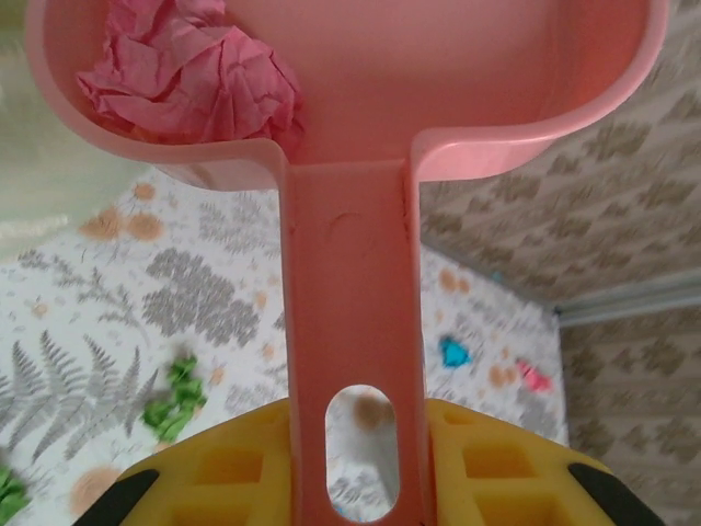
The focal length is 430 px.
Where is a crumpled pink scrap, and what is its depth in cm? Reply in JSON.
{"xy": [196, 83], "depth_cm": 11.1}
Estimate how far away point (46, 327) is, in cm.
35.6
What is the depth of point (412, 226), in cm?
7.9
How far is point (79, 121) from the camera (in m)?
0.08
